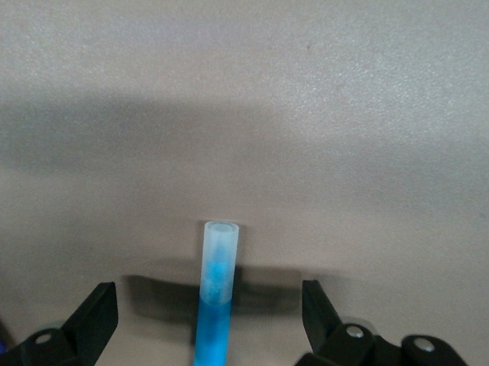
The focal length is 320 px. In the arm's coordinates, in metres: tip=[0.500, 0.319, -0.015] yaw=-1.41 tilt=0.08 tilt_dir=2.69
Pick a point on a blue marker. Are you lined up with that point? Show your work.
Blue marker: at (216, 302)
Going straight down, the gripper lands at: (209, 286)
Offset right in the picture ≈ 0.005 m
Offset up in the picture ≈ 0.007 m (measured in the arm's xy plane; from this camera angle, the point appears below the landing spot)
Picture right, in the arm's axes = (cos(yaw), sin(yaw)) = (cos(-1.41), sin(-1.41)) = (0.160, -0.987)
Picture up, in the arm's axes = (-sin(yaw), cos(yaw)) = (0.987, 0.160)
Move = offset right * picture right + offset up * picture up = 0.005 * (0.160, -0.987) + 0.007 * (0.987, 0.160) = (0.008, -0.004) m
Target = tip + move = (0.500, 0.319) + (0.008, -0.004) = (0.508, 0.315) m
Distance to move = sqrt(0.008^2 + (-0.004)^2) = 0.009 m
Lined up (within 0.02 m)? 0.009 < 0.02, so yes
